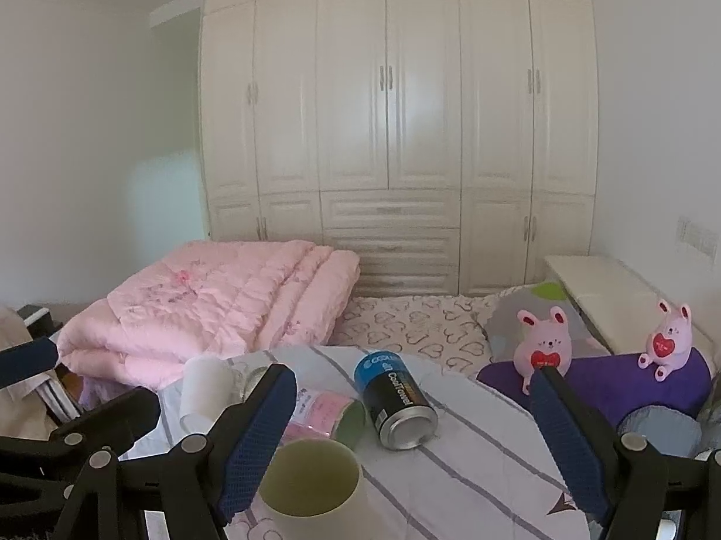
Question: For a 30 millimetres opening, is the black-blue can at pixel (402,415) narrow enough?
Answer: No

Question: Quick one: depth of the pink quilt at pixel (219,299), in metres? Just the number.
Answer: 1.066

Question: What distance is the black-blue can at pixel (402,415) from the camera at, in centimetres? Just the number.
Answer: 33.5

